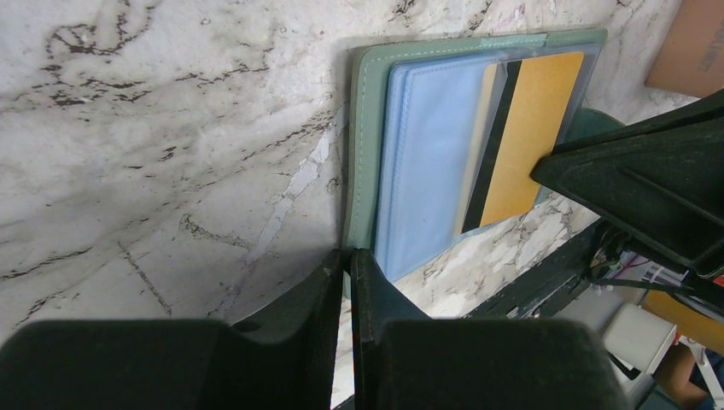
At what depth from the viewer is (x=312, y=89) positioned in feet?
0.360

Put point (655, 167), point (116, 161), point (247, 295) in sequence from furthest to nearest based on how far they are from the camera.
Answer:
point (655, 167) → point (247, 295) → point (116, 161)

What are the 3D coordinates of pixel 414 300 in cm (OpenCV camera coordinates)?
(2.8, 5.1, 20.9)

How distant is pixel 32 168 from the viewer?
79 mm

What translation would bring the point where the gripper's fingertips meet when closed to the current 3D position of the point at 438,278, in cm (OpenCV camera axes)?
(4.9, 2.2, 6.5)

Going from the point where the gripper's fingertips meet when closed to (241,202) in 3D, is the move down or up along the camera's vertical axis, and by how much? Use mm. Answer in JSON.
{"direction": "up", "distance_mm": 21}

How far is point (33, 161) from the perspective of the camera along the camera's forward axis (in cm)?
7.8

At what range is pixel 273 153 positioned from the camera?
112mm

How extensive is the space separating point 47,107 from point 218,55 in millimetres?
37

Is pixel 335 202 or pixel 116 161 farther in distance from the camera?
pixel 335 202

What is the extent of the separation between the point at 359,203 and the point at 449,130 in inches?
1.74

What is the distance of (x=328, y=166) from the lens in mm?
127

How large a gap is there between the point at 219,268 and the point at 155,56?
65 millimetres

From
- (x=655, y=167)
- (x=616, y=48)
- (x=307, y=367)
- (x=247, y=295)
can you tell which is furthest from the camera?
(x=616, y=48)

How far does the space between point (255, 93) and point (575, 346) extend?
94 mm

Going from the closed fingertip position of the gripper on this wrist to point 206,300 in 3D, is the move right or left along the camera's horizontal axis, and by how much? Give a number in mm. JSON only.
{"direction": "left", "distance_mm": 46}

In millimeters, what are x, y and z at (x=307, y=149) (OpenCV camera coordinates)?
(-18, -19, 119)

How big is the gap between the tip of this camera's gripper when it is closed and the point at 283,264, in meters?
0.026

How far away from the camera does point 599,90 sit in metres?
0.225

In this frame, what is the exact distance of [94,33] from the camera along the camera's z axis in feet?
0.245

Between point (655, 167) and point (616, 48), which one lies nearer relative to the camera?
point (655, 167)

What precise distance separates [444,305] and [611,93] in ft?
0.573

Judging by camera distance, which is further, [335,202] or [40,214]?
[335,202]

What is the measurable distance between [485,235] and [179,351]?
212 millimetres

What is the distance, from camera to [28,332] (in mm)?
33

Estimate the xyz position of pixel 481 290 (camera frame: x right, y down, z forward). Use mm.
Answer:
(81, 57, 260)

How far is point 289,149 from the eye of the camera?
0.115 metres
